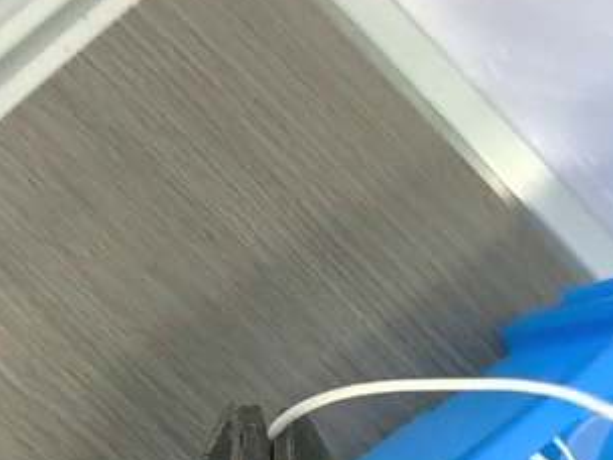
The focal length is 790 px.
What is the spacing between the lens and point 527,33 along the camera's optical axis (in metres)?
0.32

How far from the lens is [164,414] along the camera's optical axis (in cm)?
28.7

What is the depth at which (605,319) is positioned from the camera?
0.25 meters

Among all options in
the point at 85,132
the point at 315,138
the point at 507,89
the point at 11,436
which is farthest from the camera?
the point at 507,89

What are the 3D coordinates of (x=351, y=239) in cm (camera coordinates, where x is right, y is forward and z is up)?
(1.8, 32.0, -0.4)

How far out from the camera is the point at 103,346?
28.7cm

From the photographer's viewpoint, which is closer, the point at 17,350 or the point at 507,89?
the point at 17,350

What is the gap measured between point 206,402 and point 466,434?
0.11 m

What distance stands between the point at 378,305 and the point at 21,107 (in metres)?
0.15

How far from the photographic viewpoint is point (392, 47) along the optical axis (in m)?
0.36

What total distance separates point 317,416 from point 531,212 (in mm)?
134

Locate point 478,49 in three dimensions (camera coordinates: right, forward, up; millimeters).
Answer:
(73, 349, 75)

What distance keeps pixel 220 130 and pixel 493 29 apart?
0.12m

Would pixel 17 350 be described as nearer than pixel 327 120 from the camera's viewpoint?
Yes

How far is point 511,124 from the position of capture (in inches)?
14.39

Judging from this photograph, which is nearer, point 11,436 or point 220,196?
point 11,436

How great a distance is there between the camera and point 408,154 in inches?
13.14

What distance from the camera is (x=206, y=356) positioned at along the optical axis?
29.5 centimetres

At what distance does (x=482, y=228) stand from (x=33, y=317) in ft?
0.60

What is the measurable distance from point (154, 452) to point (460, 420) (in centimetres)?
11.2

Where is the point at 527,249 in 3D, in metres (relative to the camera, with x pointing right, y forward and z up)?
(0.093, 0.339, -0.009)

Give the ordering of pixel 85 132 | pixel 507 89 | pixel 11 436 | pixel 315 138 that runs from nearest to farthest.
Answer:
1. pixel 11 436
2. pixel 85 132
3. pixel 315 138
4. pixel 507 89

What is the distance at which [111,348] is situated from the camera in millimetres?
287
